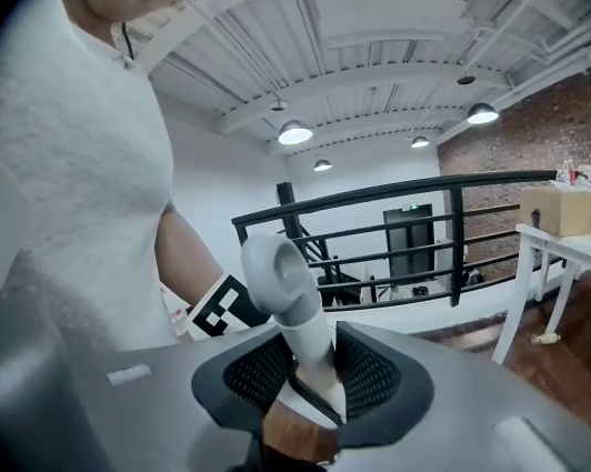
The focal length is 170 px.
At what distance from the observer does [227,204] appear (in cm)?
296.0

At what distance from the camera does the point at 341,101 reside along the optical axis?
2.951 meters

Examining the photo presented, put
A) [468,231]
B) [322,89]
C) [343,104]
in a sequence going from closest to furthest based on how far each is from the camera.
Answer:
[322,89] < [343,104] < [468,231]

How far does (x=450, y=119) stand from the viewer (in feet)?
9.260

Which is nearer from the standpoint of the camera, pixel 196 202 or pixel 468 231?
pixel 196 202

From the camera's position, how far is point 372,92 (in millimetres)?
2609

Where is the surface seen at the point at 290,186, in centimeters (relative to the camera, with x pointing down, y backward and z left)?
(-66.4, -220.8, 7.3)

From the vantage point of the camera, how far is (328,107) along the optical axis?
3160 mm

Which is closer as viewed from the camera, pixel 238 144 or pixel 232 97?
pixel 232 97

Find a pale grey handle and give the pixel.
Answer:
(287,284)

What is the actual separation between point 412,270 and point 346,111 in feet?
19.987

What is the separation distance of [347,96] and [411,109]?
2.019 meters

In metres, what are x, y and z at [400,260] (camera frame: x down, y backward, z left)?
(0.969, -5.901, -4.142)

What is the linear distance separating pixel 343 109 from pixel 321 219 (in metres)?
3.556

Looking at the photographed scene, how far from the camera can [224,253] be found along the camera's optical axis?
2.750m

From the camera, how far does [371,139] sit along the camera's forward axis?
4937mm

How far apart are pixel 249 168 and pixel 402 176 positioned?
479.1 centimetres

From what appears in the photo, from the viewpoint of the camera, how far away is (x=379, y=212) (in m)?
5.458
